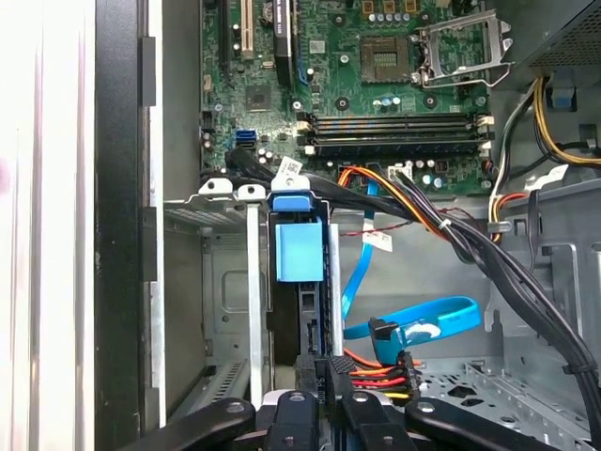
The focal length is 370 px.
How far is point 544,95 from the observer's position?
326 mm

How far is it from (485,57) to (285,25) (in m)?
0.17

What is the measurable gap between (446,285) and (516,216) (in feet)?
0.28

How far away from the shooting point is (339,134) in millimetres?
309

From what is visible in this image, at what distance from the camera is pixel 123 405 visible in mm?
148

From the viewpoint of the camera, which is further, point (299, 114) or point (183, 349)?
point (299, 114)

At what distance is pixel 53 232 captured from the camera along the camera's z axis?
331 mm

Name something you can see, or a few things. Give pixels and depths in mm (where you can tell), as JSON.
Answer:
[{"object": "disk", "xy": [302, 324], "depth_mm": 171}, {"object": "grey drive cage", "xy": [252, 282], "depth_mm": 171}, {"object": "light blue data cable", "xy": [422, 324]}]

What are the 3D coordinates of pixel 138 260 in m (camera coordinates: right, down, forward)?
(-0.066, 0.013, 0.153)

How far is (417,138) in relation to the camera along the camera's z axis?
0.30 m

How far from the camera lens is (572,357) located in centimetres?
19.1

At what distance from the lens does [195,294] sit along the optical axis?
0.970 ft

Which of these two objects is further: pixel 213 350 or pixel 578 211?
pixel 213 350

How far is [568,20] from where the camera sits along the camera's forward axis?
0.761 ft

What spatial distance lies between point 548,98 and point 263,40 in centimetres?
25.6

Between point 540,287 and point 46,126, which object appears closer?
point 540,287

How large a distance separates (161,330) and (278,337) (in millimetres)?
51

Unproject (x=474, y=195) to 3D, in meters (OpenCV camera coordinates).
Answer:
(0.151, -0.029, 0.318)
